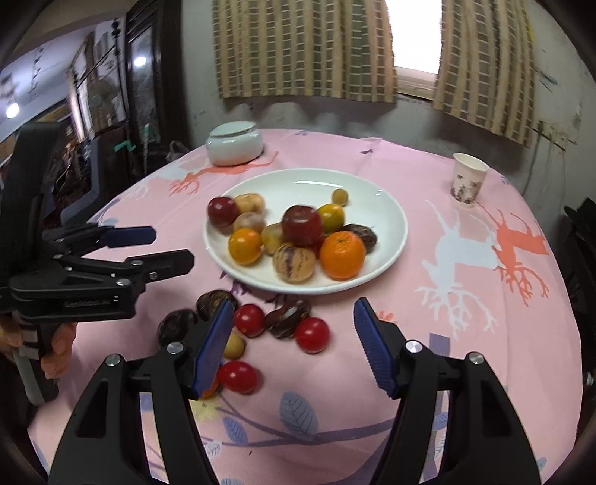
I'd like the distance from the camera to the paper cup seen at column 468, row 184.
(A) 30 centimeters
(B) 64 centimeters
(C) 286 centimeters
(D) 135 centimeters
(A)
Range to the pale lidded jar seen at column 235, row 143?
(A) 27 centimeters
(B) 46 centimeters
(B)
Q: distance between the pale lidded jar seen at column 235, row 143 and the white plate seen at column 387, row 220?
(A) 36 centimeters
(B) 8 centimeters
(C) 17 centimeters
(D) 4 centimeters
(A)
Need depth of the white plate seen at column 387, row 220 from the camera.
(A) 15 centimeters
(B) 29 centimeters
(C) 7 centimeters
(B)
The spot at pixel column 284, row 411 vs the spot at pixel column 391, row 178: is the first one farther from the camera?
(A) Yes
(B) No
(B)
